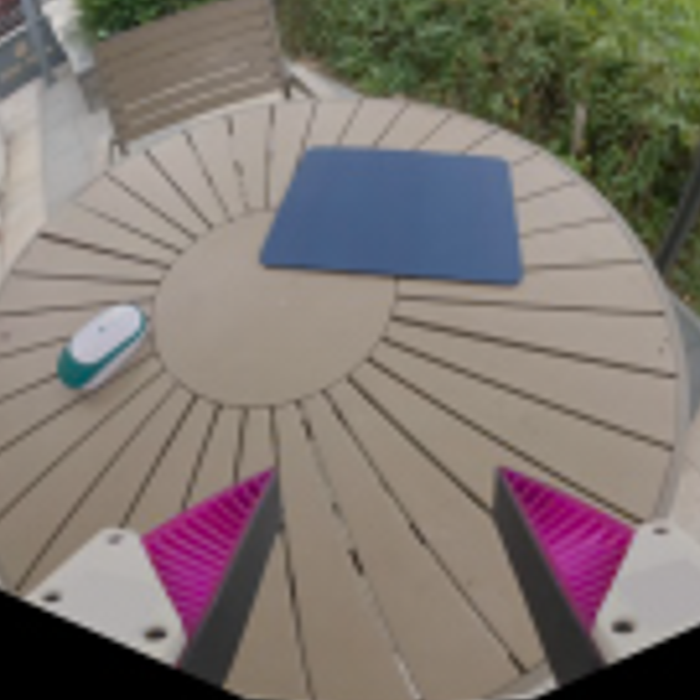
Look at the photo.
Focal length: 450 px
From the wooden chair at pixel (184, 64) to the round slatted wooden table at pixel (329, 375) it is 955 mm.
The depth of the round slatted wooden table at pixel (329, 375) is 368 mm.
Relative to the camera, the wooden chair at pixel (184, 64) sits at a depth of 885 mm.
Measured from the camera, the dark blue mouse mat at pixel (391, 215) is 461 mm away.
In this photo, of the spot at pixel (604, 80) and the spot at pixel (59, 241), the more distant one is the spot at pixel (604, 80).
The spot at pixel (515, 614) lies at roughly 251 mm from the camera.
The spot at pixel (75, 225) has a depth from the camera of 513 mm.
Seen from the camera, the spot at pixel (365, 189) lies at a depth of 487 mm.
